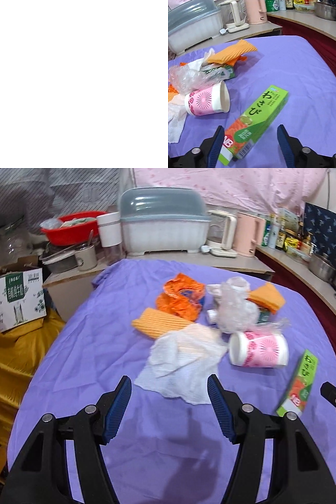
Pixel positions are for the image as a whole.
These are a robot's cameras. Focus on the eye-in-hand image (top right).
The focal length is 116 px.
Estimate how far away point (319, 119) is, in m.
0.19
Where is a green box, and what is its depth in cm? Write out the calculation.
Pixel: (255, 121)
Edge pixels: (240, 116), (263, 133)
Size in the image = √((263 - 240)² + (133 - 116)²) = 29 px
True size ≈ 4.8 cm
Distance from the camera = focal length · true size / size in the image = 116 · 4.8 / 29 = 19.2 cm
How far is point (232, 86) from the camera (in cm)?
28.2
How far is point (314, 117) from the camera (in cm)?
19.7
